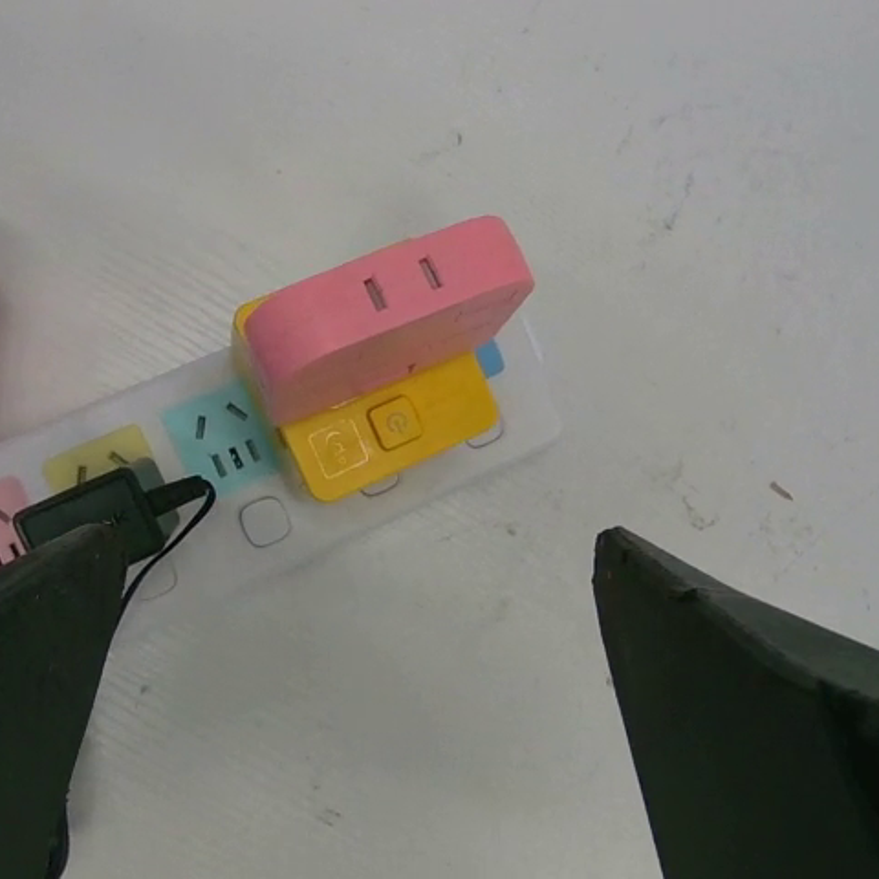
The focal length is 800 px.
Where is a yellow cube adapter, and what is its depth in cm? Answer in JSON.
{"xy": [378, 434], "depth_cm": 21.7}
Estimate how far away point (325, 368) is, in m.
0.169
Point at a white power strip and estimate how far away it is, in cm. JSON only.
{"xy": [270, 530], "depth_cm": 27.1}
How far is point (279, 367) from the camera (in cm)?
16.3
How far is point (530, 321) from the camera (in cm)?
32.3
